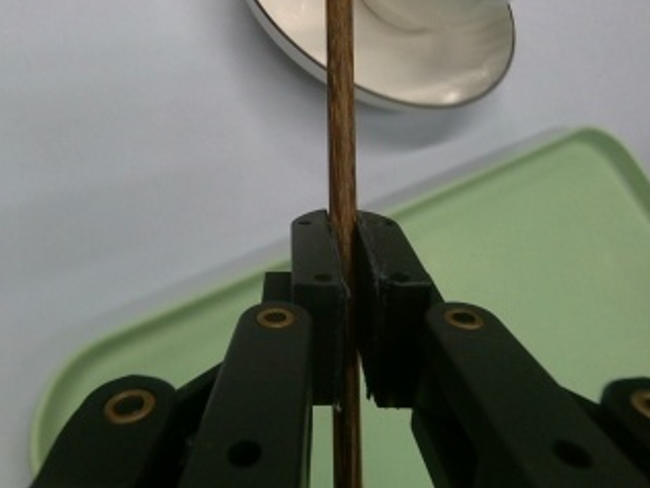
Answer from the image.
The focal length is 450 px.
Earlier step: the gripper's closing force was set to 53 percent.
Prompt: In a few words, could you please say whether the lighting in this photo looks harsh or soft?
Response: Soft, somewhat dim lighting.

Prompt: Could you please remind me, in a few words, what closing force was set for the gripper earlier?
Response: 53 percent.

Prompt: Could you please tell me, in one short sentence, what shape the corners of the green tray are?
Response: The corners of the green tray are rounded.

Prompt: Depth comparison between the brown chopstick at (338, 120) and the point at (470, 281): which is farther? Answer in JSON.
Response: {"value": "point at (470, 281)"}

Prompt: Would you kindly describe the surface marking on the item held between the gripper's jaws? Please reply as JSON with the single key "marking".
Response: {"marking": "dark streaks like wood grain"}

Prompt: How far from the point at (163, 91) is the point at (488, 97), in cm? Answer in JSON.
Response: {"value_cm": 21.1}

